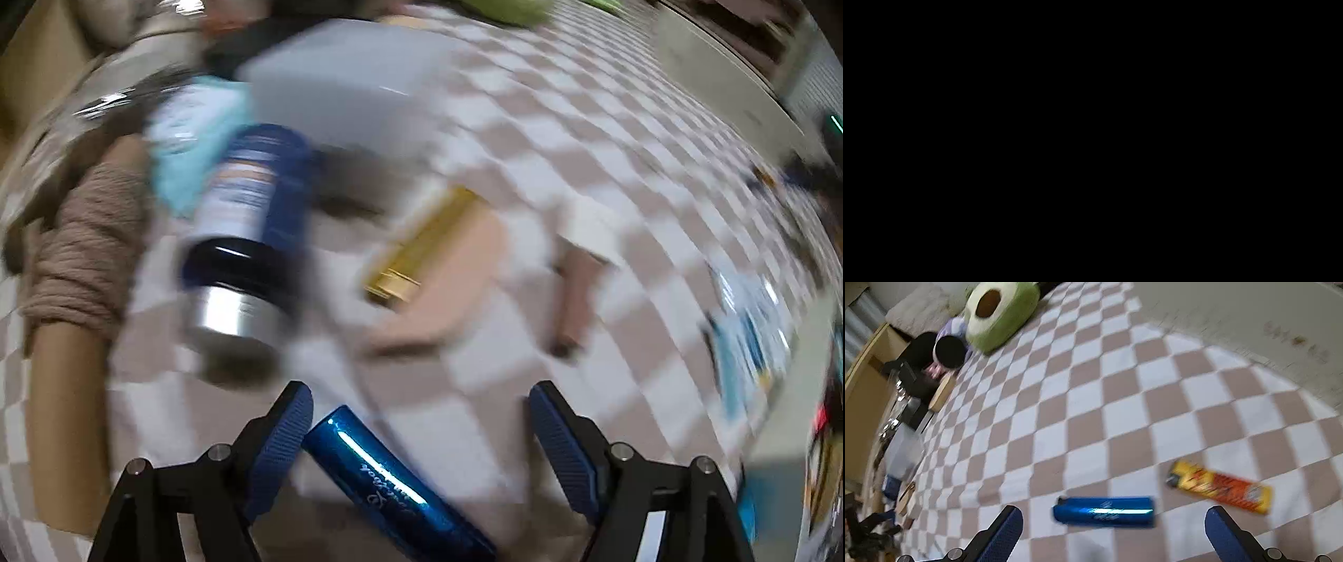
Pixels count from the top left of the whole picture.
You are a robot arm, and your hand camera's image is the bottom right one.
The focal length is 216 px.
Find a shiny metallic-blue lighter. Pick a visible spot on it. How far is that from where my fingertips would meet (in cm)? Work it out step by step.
Where the fingertips would meet: pixel (1117, 505), depth ≈ 12.9 cm
Shiny metallic-blue lighter: pixel (1104, 512), depth ≈ 15.2 cm
Forward = object depth - fingertip depth = 15.2 - 12.9 = 2.3 cm
Right of the fingertips ≈ -0.9 cm
Down from the fingertips ≈ 1.2 cm
Straight-line distance = sqrt(forward^2 + right^2 + down^2) = sqrt(2.3^2 + (-0.9)^2 + 1.2^2) = 2.7 cm
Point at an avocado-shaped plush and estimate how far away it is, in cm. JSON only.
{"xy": [1000, 310], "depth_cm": 28.5}
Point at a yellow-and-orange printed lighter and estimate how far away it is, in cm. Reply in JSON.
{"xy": [1220, 487], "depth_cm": 13.4}
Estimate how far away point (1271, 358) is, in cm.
15.3
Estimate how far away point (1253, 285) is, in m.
0.103
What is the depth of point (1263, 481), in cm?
13.1
